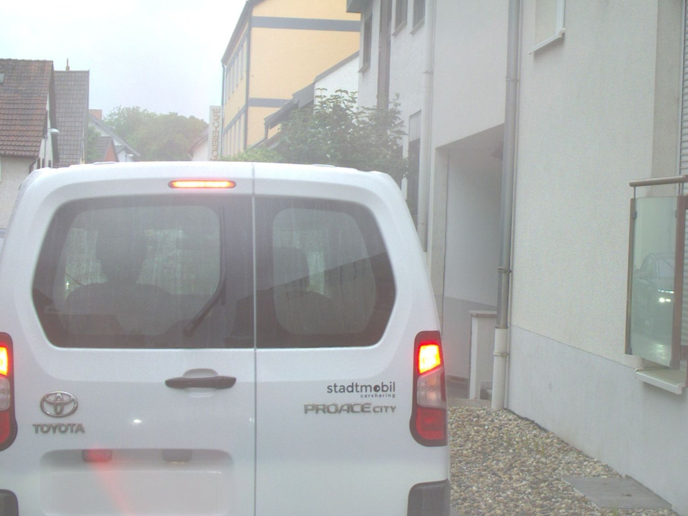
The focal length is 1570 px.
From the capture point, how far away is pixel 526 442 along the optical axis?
38.2 ft

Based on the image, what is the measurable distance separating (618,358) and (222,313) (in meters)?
5.35

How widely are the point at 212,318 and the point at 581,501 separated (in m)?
4.26

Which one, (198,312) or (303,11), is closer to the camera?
(198,312)

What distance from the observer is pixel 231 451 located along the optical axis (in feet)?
17.9

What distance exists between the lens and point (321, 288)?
5.61 m

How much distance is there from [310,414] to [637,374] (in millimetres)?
4750

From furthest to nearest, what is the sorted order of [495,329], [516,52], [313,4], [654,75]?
[313,4], [495,329], [516,52], [654,75]

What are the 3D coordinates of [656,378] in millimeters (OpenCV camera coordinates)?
(1875, 718, 9421)

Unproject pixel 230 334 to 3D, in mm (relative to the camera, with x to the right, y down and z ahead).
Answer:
(-395, 263, 5453)

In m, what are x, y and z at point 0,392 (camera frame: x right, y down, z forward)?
(-1.20, 0.47, 5.51)

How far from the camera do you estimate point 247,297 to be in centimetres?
558

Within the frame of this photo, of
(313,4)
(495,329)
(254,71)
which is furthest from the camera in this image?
(254,71)

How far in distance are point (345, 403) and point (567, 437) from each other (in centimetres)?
661

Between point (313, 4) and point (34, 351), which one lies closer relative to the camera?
point (34, 351)

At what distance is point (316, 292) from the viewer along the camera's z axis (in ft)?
18.4

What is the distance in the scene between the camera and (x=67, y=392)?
544cm

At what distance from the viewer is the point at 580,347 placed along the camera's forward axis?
11.5m

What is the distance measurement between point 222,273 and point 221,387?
0.40 meters

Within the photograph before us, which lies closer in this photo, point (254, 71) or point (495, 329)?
point (495, 329)

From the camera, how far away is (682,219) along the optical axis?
881cm

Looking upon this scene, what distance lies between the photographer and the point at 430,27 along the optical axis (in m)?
22.2

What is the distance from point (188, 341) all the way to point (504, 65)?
10.4 meters
